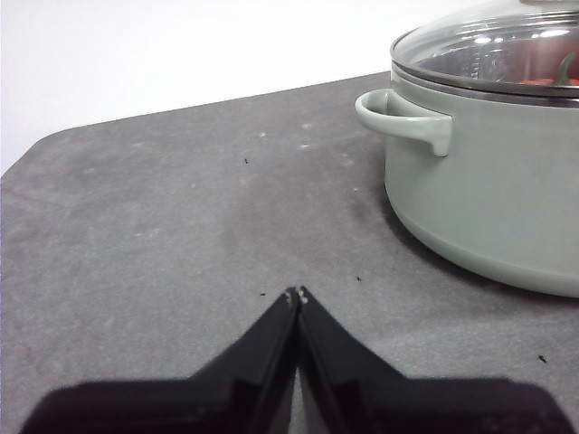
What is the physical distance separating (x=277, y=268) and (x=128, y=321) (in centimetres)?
11.7

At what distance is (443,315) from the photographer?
26.9 cm

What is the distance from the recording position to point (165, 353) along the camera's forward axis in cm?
27.3

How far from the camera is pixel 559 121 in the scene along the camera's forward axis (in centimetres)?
19.6

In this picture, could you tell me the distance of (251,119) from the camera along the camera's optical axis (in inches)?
25.27

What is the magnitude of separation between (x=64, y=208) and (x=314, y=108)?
0.383 m

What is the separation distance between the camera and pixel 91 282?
34.7cm

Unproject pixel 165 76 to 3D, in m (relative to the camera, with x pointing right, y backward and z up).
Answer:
(-0.227, -0.716, 0.245)

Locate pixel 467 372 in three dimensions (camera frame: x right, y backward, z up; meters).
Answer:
(0.096, -0.232, -0.087)

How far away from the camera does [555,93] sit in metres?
0.194

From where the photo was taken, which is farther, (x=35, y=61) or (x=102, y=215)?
(x=35, y=61)

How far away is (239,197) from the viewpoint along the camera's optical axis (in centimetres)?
43.9

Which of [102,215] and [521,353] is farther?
[102,215]

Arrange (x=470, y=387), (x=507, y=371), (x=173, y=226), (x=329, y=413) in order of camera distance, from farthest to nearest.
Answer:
(x=173, y=226) > (x=507, y=371) > (x=329, y=413) > (x=470, y=387)

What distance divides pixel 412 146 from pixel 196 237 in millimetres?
216

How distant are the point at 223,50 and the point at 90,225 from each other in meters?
0.421

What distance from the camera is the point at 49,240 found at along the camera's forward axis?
414 millimetres
